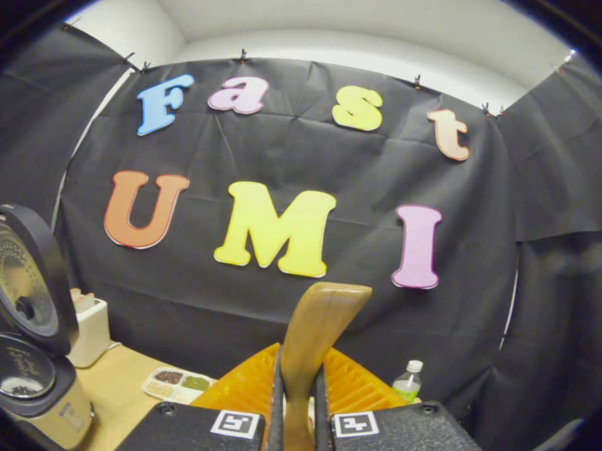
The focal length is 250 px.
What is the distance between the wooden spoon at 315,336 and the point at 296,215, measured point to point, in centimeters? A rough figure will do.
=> Approx. 64 centimeters.
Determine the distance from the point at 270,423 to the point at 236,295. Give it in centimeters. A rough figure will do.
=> Approx. 65 centimeters.
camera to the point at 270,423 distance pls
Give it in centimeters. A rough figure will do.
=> Approx. 6 centimeters.
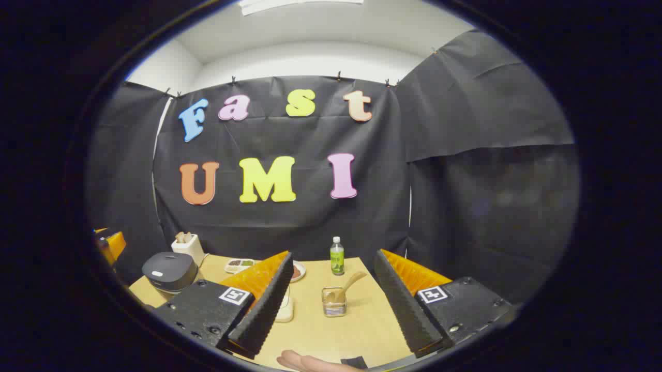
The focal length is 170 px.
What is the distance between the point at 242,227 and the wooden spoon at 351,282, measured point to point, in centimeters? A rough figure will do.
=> Approx. 75 centimeters.
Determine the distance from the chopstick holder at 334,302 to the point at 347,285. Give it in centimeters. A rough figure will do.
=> Approx. 7 centimeters.
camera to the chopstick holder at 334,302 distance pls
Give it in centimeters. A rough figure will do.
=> Approx. 38 centimeters.
